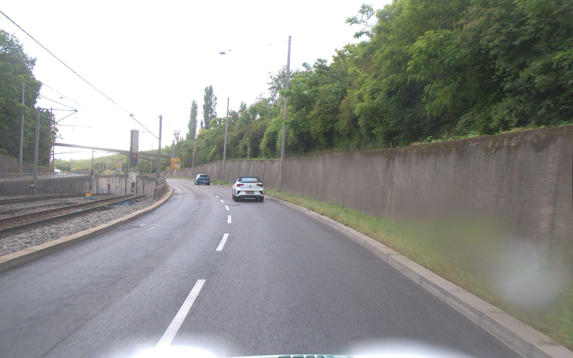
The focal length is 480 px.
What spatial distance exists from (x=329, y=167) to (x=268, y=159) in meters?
23.6

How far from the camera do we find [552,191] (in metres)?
6.66

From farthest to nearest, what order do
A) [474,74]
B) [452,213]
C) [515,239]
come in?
[474,74]
[452,213]
[515,239]

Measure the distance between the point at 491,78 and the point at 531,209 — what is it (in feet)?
17.2

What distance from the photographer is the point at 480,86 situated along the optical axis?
12901 mm

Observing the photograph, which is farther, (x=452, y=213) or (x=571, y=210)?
(x=452, y=213)

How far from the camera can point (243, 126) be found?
226 feet

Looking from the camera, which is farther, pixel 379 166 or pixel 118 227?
pixel 379 166

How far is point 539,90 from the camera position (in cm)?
979

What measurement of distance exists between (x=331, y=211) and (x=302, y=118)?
17239 mm

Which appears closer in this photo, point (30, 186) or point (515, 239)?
point (515, 239)

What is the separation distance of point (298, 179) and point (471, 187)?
22.6 meters

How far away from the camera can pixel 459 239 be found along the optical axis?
896cm

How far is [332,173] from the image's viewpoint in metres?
23.1

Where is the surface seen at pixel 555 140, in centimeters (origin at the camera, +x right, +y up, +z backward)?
(370, 48, -673)

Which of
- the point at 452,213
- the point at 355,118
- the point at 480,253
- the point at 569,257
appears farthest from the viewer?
the point at 355,118

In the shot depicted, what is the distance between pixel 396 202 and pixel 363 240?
2890 mm

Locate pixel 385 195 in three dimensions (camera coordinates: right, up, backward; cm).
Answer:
(293, -57, -1492)

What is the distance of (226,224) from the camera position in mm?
15419

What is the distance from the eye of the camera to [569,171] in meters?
6.32

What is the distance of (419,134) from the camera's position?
1807 centimetres

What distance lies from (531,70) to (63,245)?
10018mm

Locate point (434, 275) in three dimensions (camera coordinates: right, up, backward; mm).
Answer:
(2098, -1382, -7031)
